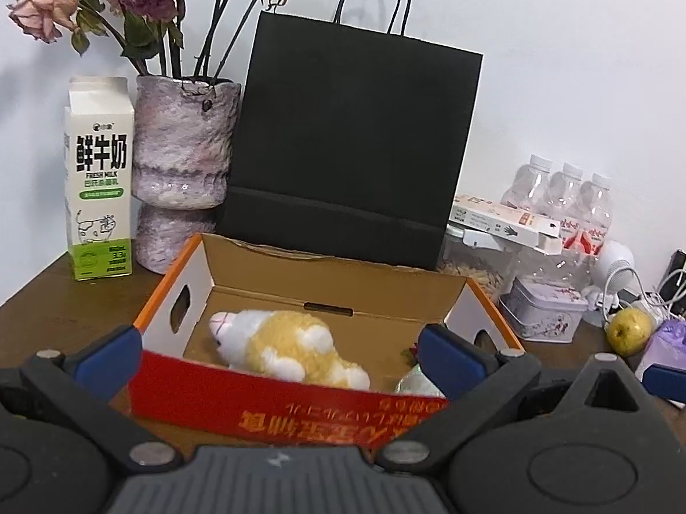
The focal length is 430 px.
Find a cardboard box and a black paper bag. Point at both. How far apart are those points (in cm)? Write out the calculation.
Cardboard box: at (377, 309), depth ~ 49.5 cm
Black paper bag: at (351, 131), depth ~ 45.1 cm
Gap in the image plane ~ 20.3 cm
Depth gap = 49.5 - 45.1 = 4.4 cm
Straight-line distance = sqrt(gap in the image plane**2 + depth gap**2) = sqrt(20.3**2 + 4.4**2) = 20.8 cm
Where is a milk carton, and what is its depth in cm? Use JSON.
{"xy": [100, 113], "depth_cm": 42.0}
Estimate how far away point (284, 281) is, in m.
0.492
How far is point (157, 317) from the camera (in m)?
0.327
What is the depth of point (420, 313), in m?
0.493
